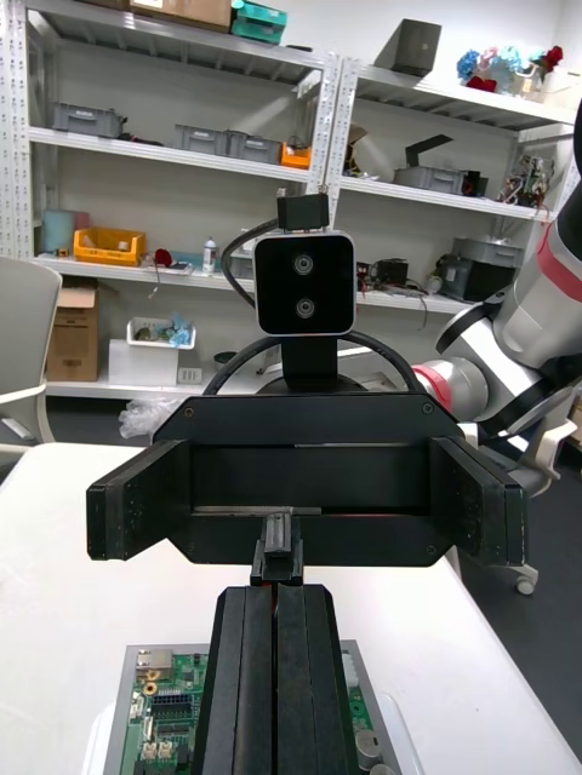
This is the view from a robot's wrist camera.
> In the real world, how wide is the black connector at (x=312, y=211)? Use a full sentence.
The true width of the black connector at (x=312, y=211) is 1.4 cm.
> What's the camera depth reading for the black connector at (x=312, y=211)? Use a full sentence.
The distance from the camera to the black connector at (x=312, y=211) comes out to 20.1 cm.
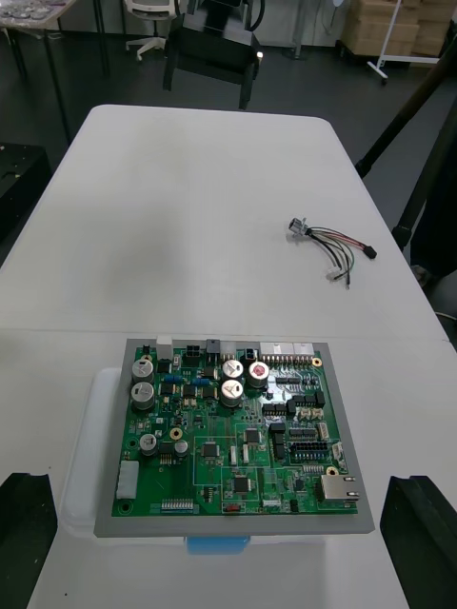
> In the real world, how wide is the board? Use a full sentence.
The true width of the board is 17.0 cm.
> What's the camera depth reading for the board? Use a full sentence.
The distance from the camera to the board comes out to 29.4 cm.
